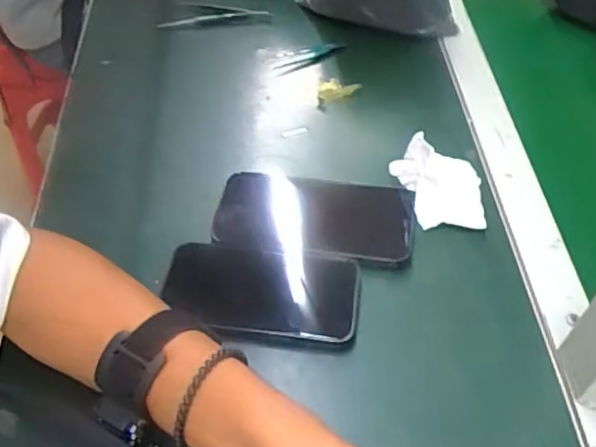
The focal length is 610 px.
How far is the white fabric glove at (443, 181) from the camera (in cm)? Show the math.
Edges: (419, 131), (476, 230)
Real size across the line of sight ≈ 9.5 cm
Size in the image = √((476 - 419)² + (230 - 131)²) = 114 px
Depth = focal length · real size / size in the image = 610 · 9.5 / 114 = 50.8 cm
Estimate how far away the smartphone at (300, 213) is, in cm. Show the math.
Edges: (217, 207), (413, 228)
Real size across the line of sight ≈ 16.4 cm
Size in the image = √((413 - 217)² + (228 - 207)²) = 197 px
Depth = focal length · real size / size in the image = 610 · 16.4 / 197 = 50.8 cm
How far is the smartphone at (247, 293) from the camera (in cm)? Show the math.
Edges: (165, 278), (358, 305)
Real size across the line of sight ≈ 14.9 cm
Size in the image = √((358 - 165)² + (305 - 278)²) = 195 px
Depth = focal length · real size / size in the image = 610 · 14.9 / 195 = 46.6 cm
